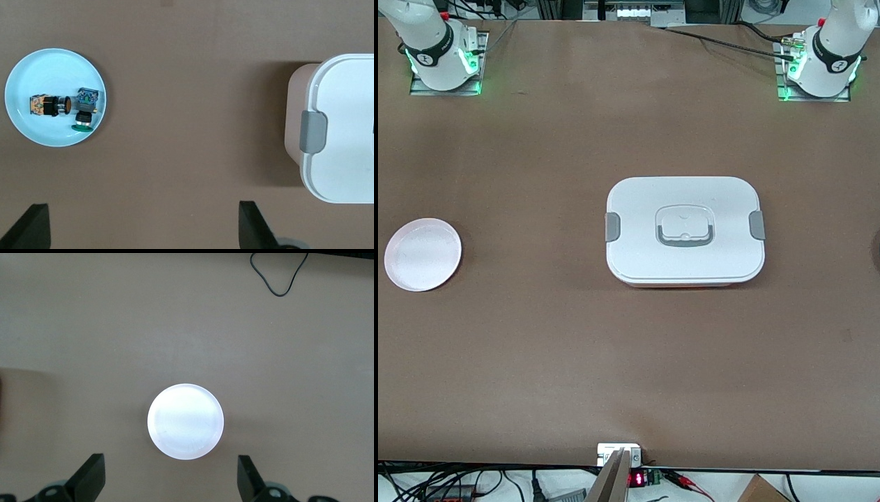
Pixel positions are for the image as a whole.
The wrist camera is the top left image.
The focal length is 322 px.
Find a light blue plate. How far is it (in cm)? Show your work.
Position in the image: (31, 71)
Opposite edges: (4, 97), (106, 97)
Size in pixels = 106 − 4 = 102 px
Real size ≈ 18.5 cm
Distance from the camera = focal length × real size / size in pixels = 322 × 18.5 / 102 = 58.4 cm
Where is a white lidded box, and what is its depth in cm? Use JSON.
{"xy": [362, 92], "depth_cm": 47.6}
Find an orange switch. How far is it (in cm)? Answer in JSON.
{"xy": [45, 106], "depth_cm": 57.6}
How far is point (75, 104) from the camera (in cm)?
60.9
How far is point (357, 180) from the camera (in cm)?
49.2
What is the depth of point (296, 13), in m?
0.612
